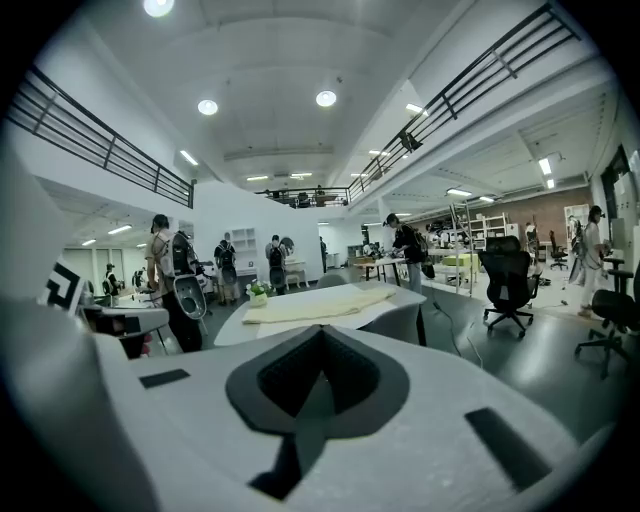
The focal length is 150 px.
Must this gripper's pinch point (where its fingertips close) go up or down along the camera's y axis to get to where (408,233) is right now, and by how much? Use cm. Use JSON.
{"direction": "up", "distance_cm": 31.5}

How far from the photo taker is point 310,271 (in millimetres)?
4557

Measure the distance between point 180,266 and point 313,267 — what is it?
3.593 meters

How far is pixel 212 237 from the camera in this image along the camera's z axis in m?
3.879

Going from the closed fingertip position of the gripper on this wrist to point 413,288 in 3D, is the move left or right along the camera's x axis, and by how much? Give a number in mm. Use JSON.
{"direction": "right", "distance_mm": 1503}

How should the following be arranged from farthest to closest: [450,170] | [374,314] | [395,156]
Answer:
[395,156] > [450,170] > [374,314]

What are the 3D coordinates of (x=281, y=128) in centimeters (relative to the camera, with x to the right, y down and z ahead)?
(-152.1, -473.7, 479.0)

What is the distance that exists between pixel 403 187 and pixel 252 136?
5959 mm

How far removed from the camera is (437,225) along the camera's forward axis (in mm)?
2600

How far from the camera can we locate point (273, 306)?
0.984 metres

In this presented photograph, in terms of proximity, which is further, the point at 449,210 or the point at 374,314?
the point at 449,210

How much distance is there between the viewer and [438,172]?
2.747 metres

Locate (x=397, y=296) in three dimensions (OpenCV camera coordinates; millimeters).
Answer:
(485, 290, 871)

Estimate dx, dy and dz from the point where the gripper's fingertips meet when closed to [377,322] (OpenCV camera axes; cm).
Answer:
(24.7, 25.2, 47.5)

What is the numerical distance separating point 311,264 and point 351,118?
531.2 centimetres

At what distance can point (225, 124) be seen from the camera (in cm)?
402.0

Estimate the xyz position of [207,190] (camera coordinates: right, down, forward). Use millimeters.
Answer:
(-3565, -1898, 3898)

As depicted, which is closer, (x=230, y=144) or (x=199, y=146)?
(x=199, y=146)

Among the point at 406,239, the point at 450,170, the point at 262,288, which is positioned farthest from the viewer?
the point at 450,170

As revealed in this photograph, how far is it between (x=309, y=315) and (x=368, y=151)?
271.12 inches

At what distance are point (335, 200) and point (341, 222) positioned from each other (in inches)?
38.28

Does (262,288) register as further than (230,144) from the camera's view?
No

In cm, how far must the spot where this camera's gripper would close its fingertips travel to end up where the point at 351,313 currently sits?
70.9

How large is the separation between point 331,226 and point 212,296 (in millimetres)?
4980

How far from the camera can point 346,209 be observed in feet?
20.212

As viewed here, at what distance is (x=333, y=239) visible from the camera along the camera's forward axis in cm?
636.0

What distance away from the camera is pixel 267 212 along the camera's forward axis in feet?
14.190
